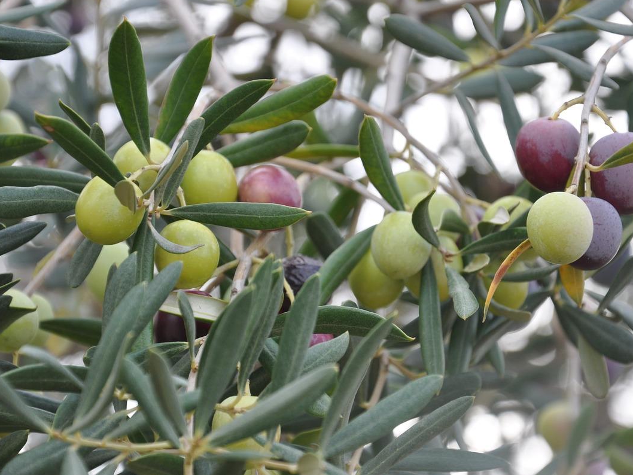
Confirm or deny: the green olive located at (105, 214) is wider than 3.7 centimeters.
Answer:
No.
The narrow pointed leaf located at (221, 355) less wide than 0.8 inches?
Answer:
Yes.
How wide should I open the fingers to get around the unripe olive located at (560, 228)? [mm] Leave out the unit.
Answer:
18
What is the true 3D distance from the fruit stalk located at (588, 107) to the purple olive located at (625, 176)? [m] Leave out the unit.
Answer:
0.022
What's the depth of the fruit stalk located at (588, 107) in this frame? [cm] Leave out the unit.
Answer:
32.5
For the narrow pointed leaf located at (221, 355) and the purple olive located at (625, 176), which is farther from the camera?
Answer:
purple olive
